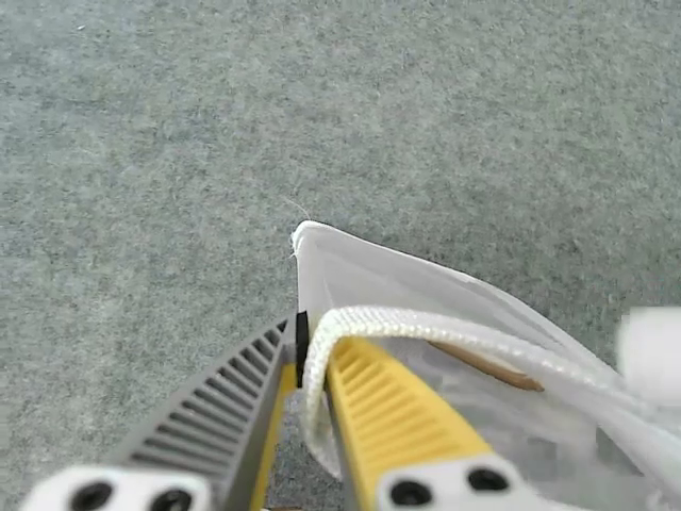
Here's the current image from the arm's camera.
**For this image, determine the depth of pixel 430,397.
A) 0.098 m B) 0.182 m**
A) 0.098 m

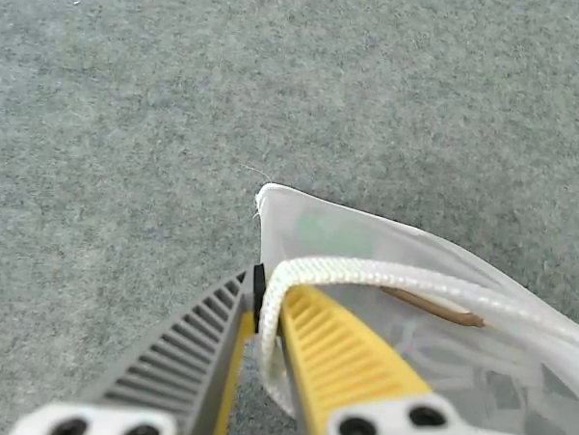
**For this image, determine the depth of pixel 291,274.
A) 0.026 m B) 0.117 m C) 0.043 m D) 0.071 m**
B) 0.117 m

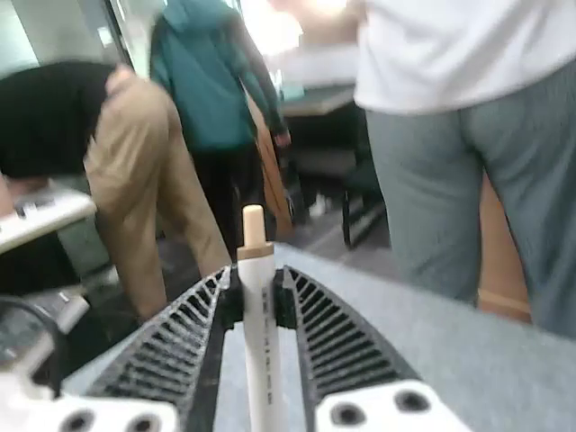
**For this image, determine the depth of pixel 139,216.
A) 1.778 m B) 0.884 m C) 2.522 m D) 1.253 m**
D) 1.253 m

